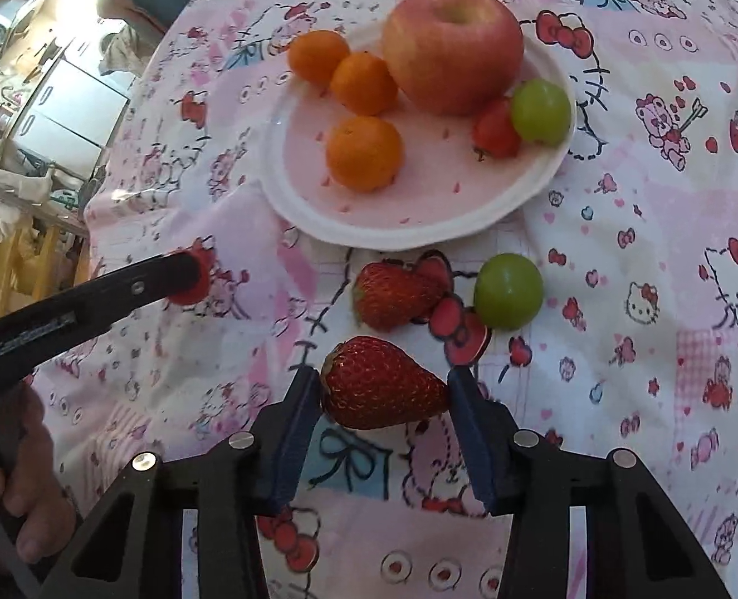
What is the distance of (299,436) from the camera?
90mm

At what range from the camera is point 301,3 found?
0.264m

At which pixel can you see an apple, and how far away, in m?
(453, 49), 0.129 m

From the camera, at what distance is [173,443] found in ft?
0.567

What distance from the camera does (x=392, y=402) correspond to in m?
0.110

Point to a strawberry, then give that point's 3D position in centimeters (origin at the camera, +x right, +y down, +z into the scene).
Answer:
(384, 383), at (0.5, 2.7, 11.0)

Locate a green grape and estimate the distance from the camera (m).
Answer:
(507, 289), 0.130 m

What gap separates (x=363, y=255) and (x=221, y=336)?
106mm

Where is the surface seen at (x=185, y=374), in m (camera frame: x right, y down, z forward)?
(-0.124, 0.052, 0.205)

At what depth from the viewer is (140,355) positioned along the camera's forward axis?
0.764ft

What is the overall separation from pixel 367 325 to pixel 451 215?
0.068 meters

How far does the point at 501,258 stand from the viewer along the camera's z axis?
5.34 inches

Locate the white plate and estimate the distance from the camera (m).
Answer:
[397,232], 0.161 m

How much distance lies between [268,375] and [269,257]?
0.238 feet

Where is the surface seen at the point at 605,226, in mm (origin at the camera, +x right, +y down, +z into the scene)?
(107, -33, 127)

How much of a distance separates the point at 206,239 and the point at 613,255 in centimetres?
23.8

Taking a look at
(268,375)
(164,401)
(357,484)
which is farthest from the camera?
(164,401)

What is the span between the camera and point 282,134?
0.694 ft

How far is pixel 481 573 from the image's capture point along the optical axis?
10.8 cm

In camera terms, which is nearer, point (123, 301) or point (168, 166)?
point (123, 301)

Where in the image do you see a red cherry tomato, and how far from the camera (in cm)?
(496, 132), 15.3 cm

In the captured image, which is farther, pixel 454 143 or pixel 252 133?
pixel 252 133
